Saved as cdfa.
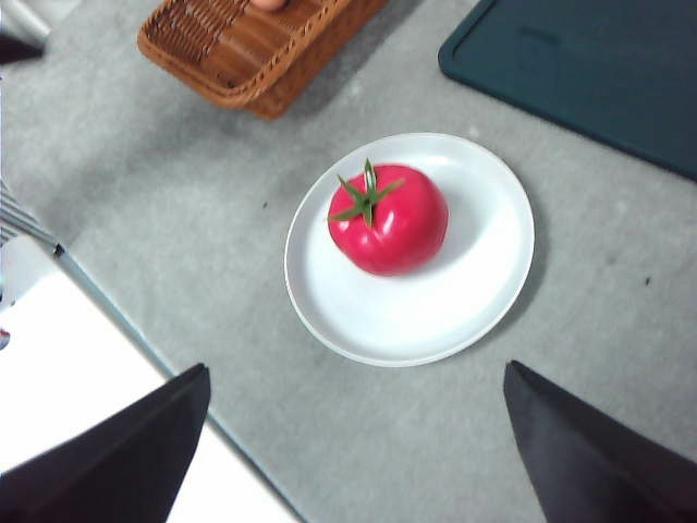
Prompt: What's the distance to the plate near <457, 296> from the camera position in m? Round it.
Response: 0.35

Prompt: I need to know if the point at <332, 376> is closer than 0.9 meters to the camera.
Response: Yep.

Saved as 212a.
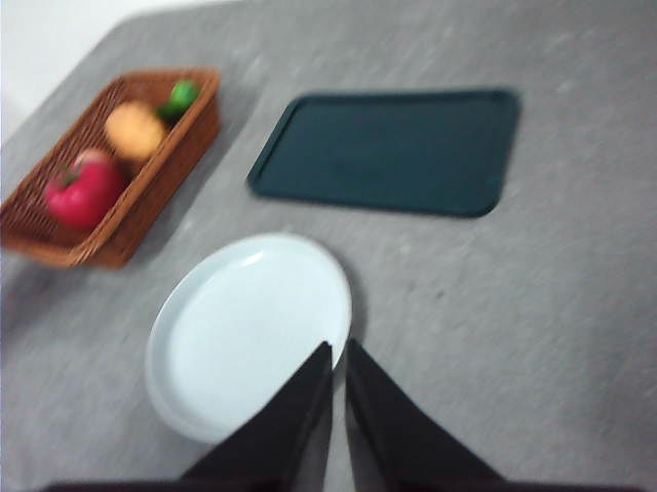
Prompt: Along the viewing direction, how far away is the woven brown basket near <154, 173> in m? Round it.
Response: 0.49

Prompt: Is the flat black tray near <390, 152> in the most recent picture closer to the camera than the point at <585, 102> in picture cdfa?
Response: Nope.

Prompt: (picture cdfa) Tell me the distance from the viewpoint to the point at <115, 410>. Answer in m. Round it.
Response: 0.40

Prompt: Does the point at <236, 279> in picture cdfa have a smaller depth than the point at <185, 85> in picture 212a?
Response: Yep.

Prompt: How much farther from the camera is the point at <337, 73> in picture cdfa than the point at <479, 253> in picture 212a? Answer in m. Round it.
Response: 0.10

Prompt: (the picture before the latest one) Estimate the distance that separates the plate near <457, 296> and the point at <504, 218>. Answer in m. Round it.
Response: 0.07

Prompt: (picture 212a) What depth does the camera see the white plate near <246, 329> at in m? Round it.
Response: 0.40

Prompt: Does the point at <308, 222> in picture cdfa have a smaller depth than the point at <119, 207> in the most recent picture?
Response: Yep.

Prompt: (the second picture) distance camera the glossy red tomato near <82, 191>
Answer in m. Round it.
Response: 0.49

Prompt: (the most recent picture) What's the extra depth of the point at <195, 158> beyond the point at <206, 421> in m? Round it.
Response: 0.20

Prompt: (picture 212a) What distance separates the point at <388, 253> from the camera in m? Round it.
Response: 0.40

